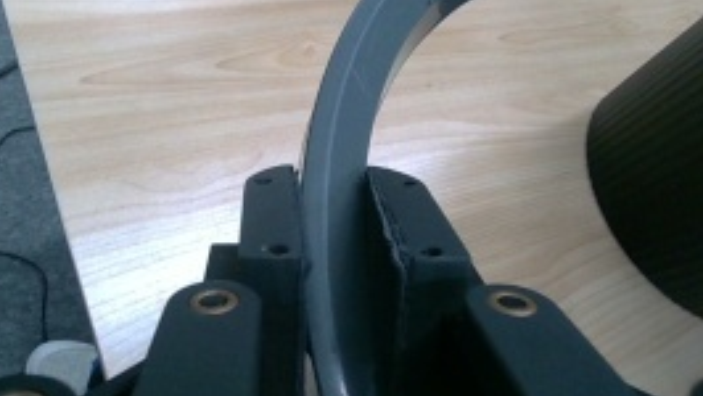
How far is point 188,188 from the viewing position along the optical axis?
290 millimetres

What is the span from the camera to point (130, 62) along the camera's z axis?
0.31m

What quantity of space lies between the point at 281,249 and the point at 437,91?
12.71 inches

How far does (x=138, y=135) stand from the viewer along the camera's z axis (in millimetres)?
291

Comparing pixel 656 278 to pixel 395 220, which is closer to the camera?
pixel 395 220

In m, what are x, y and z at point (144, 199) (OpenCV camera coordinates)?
(-0.104, 0.001, 0.277)

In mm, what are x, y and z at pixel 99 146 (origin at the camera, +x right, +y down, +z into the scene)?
(-128, -26, 280)

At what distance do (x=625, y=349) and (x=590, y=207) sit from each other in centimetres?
9.5

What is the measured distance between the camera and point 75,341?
791mm

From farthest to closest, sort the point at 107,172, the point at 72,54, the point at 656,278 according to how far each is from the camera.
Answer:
the point at 656,278
the point at 72,54
the point at 107,172

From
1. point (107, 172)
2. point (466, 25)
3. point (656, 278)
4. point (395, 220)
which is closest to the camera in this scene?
point (395, 220)

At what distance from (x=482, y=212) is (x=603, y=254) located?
9.1 centimetres

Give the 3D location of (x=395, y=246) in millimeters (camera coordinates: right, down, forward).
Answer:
(6, 7, 84)

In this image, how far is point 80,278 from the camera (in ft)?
0.82

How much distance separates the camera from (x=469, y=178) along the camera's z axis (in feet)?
1.21

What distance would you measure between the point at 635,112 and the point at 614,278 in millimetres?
107

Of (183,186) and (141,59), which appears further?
(141,59)

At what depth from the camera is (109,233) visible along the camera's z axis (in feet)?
0.86

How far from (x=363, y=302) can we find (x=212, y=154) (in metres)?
0.23

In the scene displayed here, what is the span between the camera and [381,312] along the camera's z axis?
8.7 cm

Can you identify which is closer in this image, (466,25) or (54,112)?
(54,112)

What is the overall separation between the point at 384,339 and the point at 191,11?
303 mm

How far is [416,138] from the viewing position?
0.36 metres
